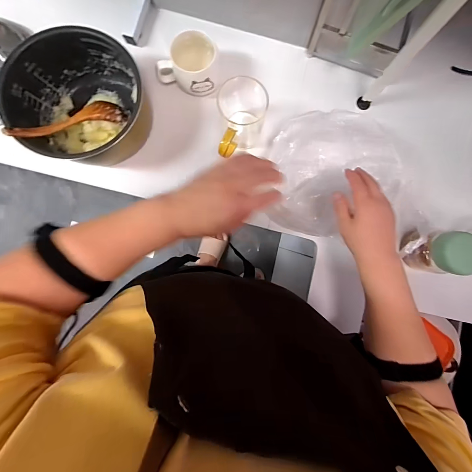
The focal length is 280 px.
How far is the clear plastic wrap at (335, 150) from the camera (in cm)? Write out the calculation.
Edge pixels: (268, 158), (399, 158)
Actual size ≈ 24.0 cm
Size in pixels = 399 − 268 = 131 px
Depth = focal length × actual size / size in pixels = 280 × 24.0 / 131 = 51.3 cm
